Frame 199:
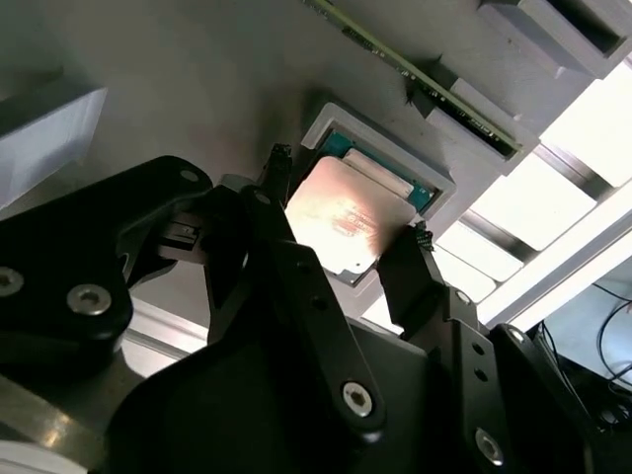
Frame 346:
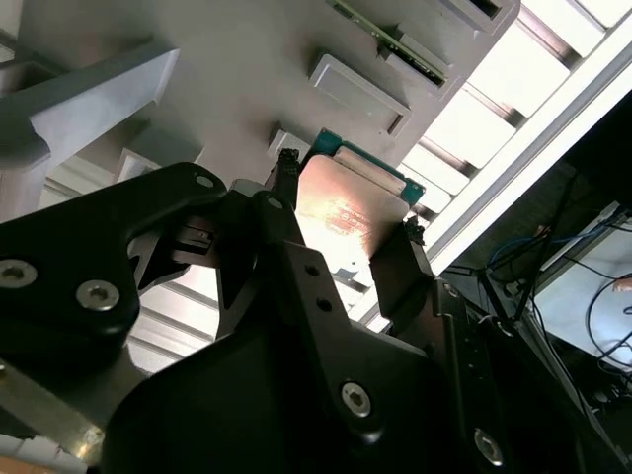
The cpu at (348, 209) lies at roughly 0.143 m from the camera.
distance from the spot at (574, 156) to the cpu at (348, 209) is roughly 1.202 m
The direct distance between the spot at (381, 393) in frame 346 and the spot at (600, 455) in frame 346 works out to 0.051 m.
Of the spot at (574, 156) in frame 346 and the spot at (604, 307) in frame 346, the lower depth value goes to the spot at (574, 156) in frame 346.
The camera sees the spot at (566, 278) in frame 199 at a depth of 0.190 m.
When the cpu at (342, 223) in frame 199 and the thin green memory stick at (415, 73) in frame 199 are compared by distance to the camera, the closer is the thin green memory stick.
